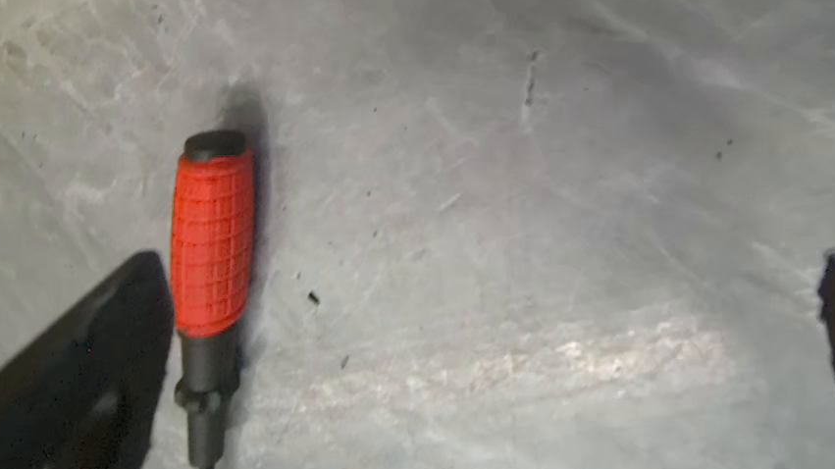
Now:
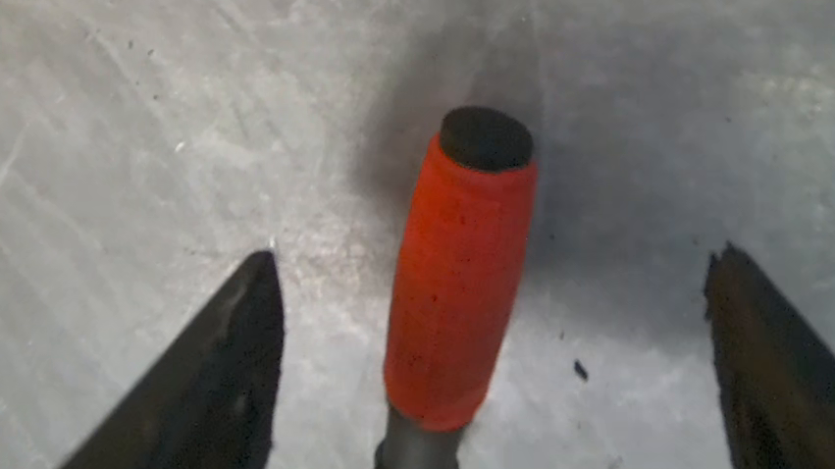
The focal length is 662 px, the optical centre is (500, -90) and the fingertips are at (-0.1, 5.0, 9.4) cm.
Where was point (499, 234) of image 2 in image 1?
[226, 202]
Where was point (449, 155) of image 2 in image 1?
[188, 158]
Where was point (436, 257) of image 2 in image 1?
[188, 225]
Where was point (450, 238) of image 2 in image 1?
[194, 210]
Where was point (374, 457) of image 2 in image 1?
[180, 376]
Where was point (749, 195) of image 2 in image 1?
[395, 156]
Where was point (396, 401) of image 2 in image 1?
[181, 328]
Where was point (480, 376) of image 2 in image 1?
[228, 298]
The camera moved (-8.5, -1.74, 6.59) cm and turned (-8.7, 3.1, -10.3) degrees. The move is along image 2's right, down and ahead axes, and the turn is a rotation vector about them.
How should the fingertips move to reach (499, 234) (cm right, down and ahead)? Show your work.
Match in image 1: (226, 202)
Lens distortion: small
Without the rotation = (226, 202) rotated by (8.7, -3.1, 10.3) degrees = (159, 40)
Shift in x = 159 − 499 = -340 px
Pixels from centre = 159 − 500 = -341 px
Depth = (focal length × move right − pixels from centre × move ahead) ÷ shift = (662 × (-8.5) − (-341) × 6.59) ÷ (-340) = (-5627 − (-2247.19)) ÷ (-340) = -3379.81 ÷ (-340) = 9.9 cm
Right of the camera ≈ 0.0 cm
Down from the camera ≈ 4.6 cm
Offset = (right, down, depth) − fingertips = (0.0, 4.6, 9.9) − (-0.1, 5.0, 9.4) = (0.1, -0.4, 0.5) cm
Between the fingers? maybe
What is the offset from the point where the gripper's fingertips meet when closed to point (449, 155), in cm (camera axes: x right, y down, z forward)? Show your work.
Match in image 1: (188, 158)
Lens distortion: small
Without the rotation = (188, 158) rotated by (8.7, -3.1, 10.3) degrees = (126, -7)
Shift in x = 126 − 449 = -323 px
Pixels from centre = 126 − 500 = -374 px
Depth = (focal length × move right − pixels from centre × move ahead) ÷ shift = (662 × (-8.5) − (-374) × 6.59) ÷ (-323) = (-5627 − (-2464.66)) ÷ (-323) = -3162.34 ÷ (-323) = 9.8 cm
Right of the camera ≈ -0.8 cm
Down from the camera ≈ 3.4 cm
Offset = (right, down, depth) − fingertips = (-0.8, 3.4, 9.8) − (-0.1, 5.0, 9.4) = (-0.7, -1.6, 0.4) cm
Between the fingers? maybe
